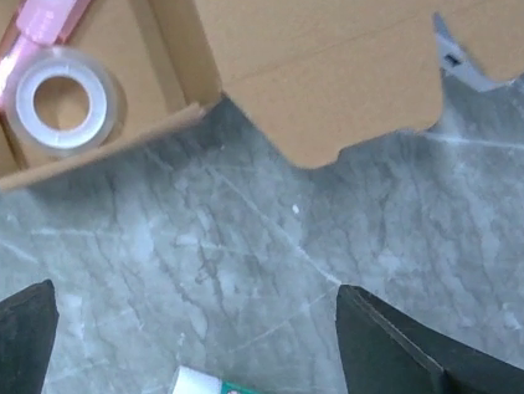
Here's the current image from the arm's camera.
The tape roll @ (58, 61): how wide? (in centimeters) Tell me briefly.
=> The breadth of the tape roll @ (58, 61) is about 4.9 cm.
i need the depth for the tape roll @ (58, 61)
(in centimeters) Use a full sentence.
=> The camera sees the tape roll @ (58, 61) at a depth of 24.1 cm.
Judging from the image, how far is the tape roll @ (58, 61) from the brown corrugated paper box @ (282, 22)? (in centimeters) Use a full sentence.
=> The estimated distance from the brown corrugated paper box @ (282, 22) to the tape roll @ (58, 61) is 10.1 cm.
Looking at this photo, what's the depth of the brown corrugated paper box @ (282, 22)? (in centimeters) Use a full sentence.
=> The brown corrugated paper box @ (282, 22) lies at roughly 21.3 cm from the camera.
